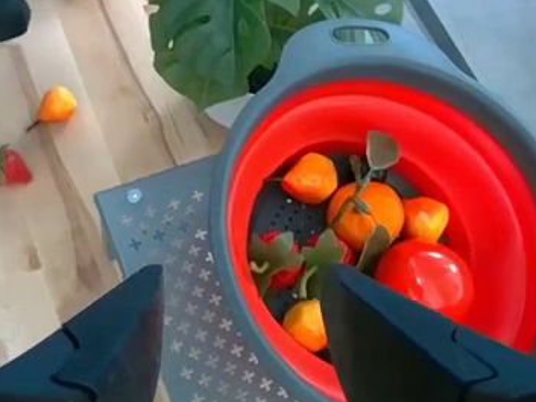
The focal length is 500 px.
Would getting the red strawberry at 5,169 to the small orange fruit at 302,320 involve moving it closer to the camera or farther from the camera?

closer

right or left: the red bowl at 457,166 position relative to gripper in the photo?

right

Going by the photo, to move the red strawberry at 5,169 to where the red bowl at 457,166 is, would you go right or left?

right

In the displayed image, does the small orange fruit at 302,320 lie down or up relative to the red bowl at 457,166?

down

